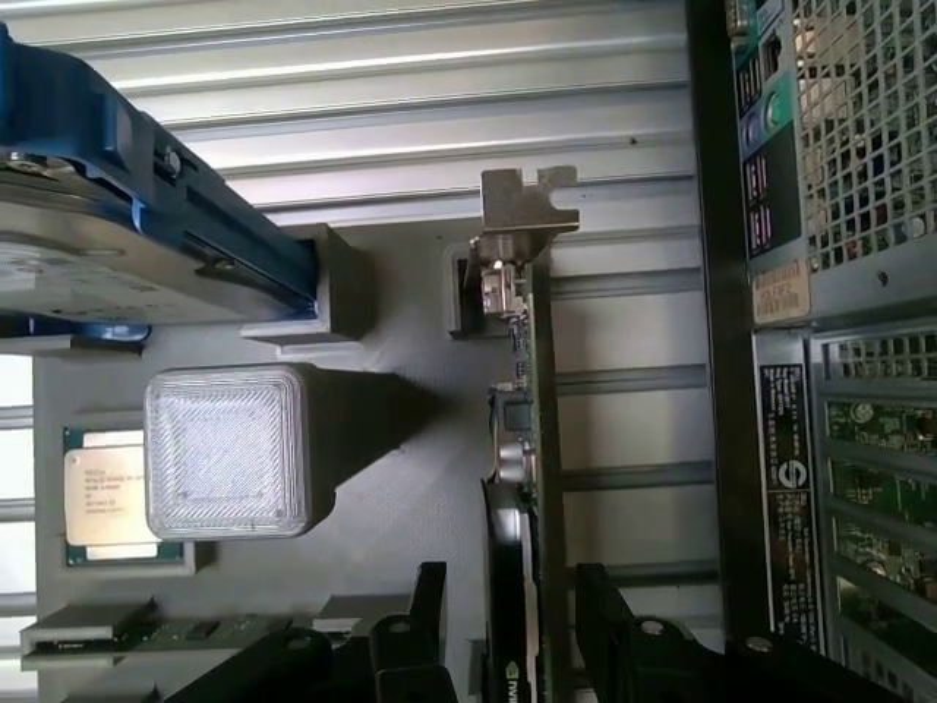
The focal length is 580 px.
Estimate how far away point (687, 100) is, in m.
0.236
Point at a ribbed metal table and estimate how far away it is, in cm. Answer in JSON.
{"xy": [439, 87], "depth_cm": 24.4}
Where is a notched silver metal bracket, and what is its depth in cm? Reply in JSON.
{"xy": [523, 221], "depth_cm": 11.2}
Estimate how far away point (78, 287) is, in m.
0.158
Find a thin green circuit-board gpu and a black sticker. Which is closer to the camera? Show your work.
Thin green circuit-board gpu: at (517, 438), depth ≈ 15.8 cm
Black sticker: at (791, 492), depth ≈ 20.8 cm
Compare the depths: 15.8 < 20.8
Closer: thin green circuit-board gpu
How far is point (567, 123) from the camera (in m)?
0.239
